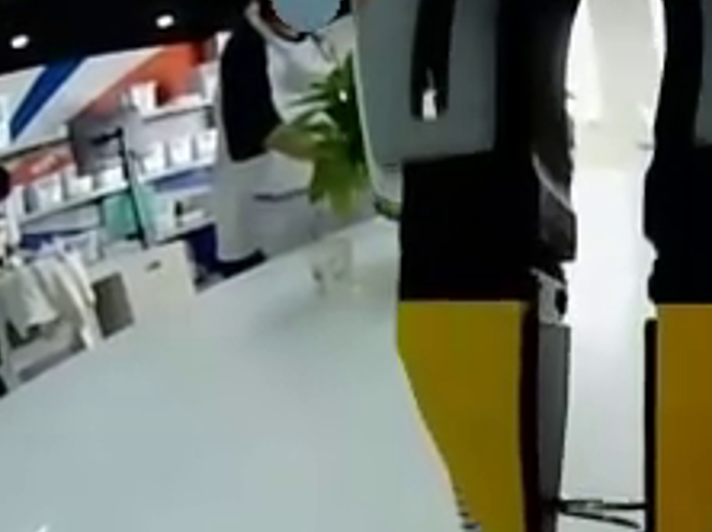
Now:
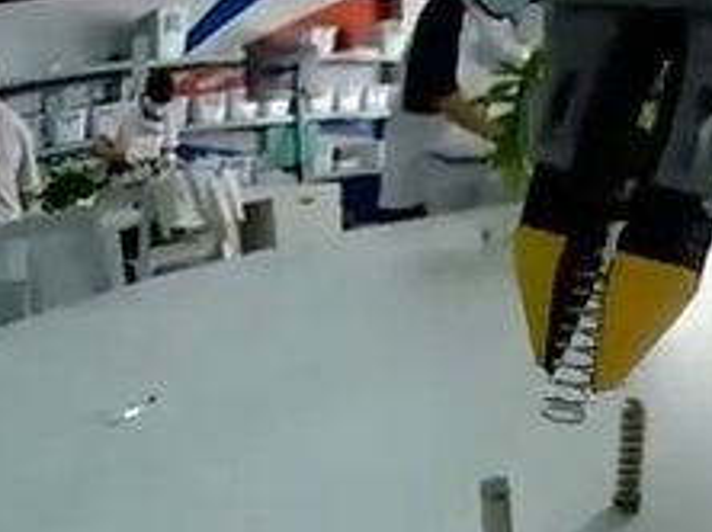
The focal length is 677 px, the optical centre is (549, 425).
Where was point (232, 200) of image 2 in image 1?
[80, 283]
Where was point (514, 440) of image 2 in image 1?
[367, 519]
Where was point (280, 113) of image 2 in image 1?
[114, 181]
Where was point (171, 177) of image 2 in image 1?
[16, 275]
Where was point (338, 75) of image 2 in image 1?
[163, 130]
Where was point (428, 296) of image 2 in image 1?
[270, 357]
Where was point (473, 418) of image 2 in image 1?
[322, 500]
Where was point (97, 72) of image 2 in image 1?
out of view
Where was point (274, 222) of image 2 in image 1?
[126, 296]
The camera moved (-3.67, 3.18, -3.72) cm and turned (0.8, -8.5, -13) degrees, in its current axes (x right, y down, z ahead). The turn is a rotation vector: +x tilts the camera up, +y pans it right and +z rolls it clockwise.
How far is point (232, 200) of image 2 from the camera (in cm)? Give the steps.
Match in image 1: (80, 283)
Lens distortion: too large to triangulate
Depth ≈ 231.0 cm
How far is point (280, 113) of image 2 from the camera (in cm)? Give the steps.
Match in image 1: (114, 181)
Lens distortion: too large to triangulate
Depth ≈ 320.8 cm
